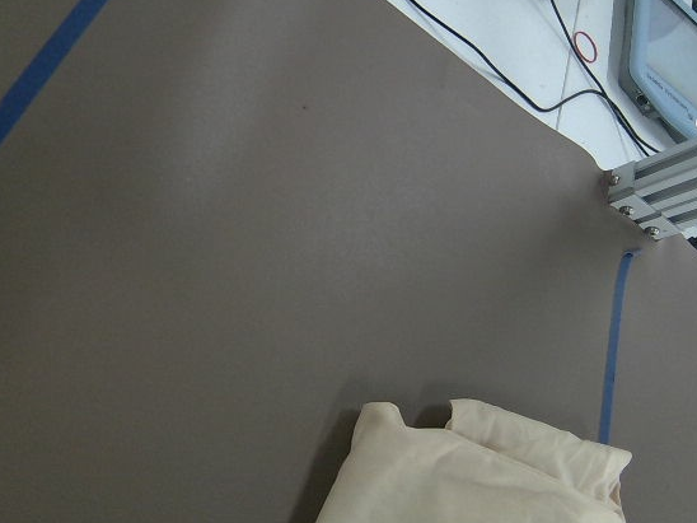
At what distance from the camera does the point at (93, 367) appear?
25.0 cm
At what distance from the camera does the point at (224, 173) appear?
30.6 cm
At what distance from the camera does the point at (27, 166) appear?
25.6 cm
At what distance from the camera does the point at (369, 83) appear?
37.5 cm
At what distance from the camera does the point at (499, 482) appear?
32.1 cm
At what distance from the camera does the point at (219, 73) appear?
31.9 cm
